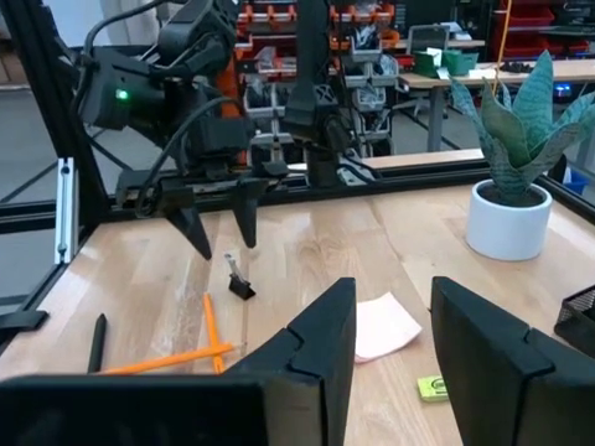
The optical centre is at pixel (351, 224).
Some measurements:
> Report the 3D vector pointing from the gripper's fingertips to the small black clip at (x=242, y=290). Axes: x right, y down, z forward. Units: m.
(-0.134, 0.055, 0.339)
